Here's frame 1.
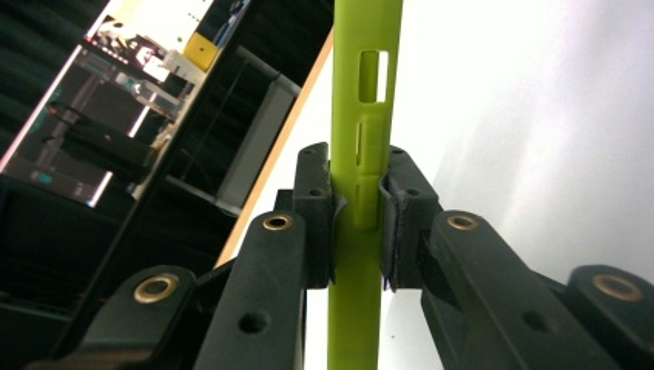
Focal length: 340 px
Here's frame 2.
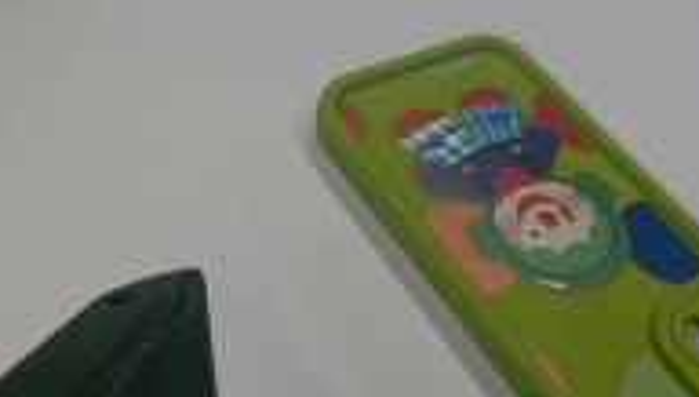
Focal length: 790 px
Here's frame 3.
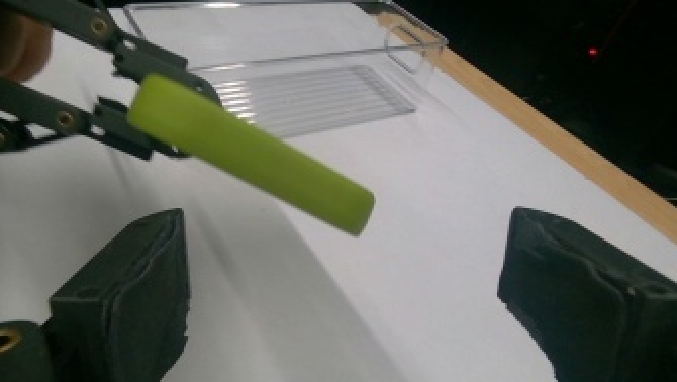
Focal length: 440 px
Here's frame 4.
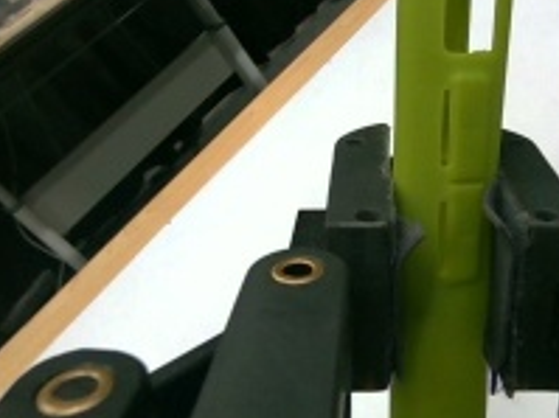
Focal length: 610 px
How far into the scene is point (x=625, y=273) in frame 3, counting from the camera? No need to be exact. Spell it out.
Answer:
Seven centimetres
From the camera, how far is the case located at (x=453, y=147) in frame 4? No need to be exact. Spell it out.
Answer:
Nine centimetres
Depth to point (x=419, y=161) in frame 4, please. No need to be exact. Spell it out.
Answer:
Nine centimetres
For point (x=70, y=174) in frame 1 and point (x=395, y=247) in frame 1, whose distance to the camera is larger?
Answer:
Point (x=70, y=174) in frame 1
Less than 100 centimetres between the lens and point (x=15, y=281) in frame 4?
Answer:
No
